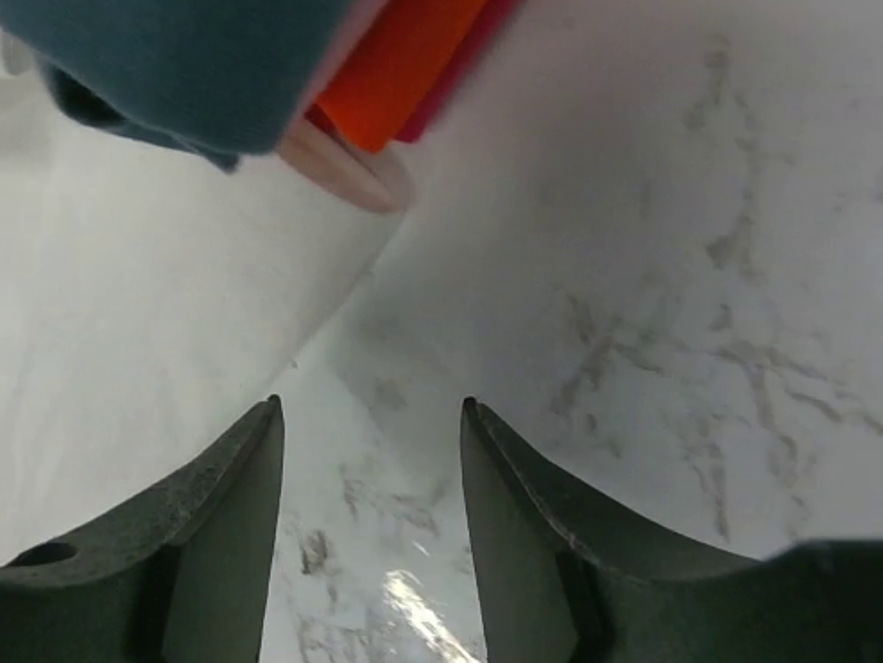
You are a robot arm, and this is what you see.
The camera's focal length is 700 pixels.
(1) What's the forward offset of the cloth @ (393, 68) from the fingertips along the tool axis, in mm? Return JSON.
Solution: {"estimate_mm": 26}
